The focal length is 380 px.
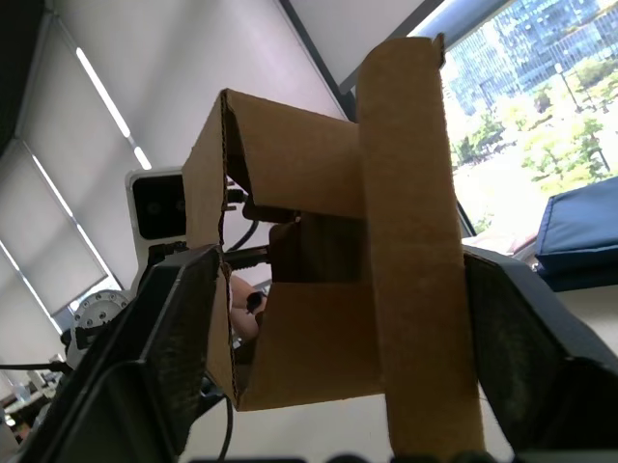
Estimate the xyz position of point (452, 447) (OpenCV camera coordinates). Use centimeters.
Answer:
(3.0, 4.5, 7.9)

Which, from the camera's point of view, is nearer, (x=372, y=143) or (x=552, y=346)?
(x=552, y=346)

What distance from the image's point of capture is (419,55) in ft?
0.272

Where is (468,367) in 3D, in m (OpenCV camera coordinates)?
(0.034, 0.029, 0.080)

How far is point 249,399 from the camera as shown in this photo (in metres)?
0.109

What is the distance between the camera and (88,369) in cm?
6.0

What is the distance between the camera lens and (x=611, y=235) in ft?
1.264

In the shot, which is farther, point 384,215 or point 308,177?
point 308,177

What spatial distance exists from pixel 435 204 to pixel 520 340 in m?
0.031

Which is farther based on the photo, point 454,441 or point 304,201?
point 304,201

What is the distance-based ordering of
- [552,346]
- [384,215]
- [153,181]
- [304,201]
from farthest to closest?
[153,181] → [304,201] → [384,215] → [552,346]

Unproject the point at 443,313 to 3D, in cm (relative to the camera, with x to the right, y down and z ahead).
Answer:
(2.9, 1.7, 7.9)

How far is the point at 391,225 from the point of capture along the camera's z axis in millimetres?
80

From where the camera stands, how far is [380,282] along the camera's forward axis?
0.081m

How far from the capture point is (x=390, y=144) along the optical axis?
0.268 ft

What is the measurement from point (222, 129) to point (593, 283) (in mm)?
451

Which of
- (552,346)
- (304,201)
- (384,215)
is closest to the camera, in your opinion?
(552,346)

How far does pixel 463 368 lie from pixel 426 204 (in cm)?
3.6

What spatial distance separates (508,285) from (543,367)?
0.016 metres

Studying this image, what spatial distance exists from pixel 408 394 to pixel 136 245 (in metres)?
0.207

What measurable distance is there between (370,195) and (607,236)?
0.428m

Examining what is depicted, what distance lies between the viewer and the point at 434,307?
0.079 metres

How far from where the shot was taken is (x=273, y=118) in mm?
111
